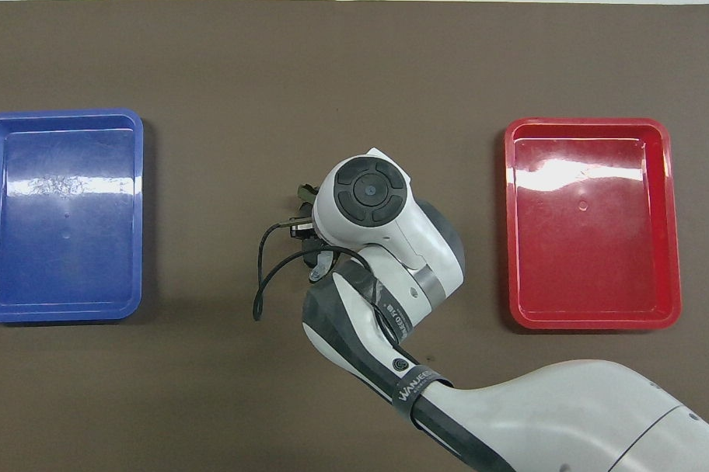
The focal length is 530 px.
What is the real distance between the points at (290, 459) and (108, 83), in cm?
67.3
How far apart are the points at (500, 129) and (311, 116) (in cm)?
31.2
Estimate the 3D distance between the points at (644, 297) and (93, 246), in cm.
87.7
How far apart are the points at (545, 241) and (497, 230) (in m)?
0.080
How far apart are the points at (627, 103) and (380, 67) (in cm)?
41.3
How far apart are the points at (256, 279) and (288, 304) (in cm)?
6.5
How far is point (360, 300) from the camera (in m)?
0.507
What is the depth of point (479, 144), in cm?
87.7
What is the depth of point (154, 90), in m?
0.885
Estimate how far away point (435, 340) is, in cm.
83.9
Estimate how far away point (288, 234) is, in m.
0.856
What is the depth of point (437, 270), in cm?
51.9
